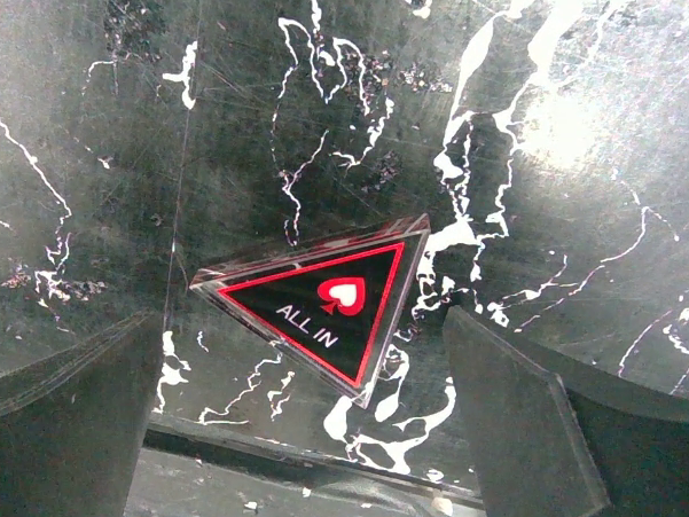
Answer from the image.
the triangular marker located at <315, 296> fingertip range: 0.8 centimetres
